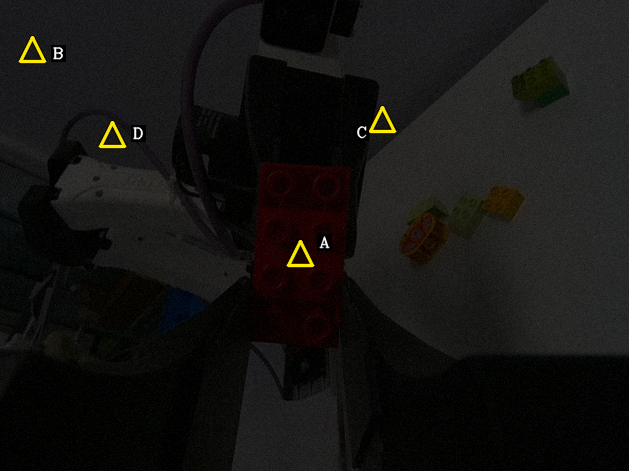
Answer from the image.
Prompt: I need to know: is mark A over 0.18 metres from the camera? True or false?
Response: false

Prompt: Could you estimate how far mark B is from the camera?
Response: Roughly 0.61 metres from the viewpoint.

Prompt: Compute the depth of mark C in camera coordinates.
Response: Approximately 0.71 metres.

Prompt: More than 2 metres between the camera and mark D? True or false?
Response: false

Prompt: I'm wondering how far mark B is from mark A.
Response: Roughly 0.73 metres.

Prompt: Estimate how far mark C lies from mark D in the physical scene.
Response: Looks like 0.52 metres.

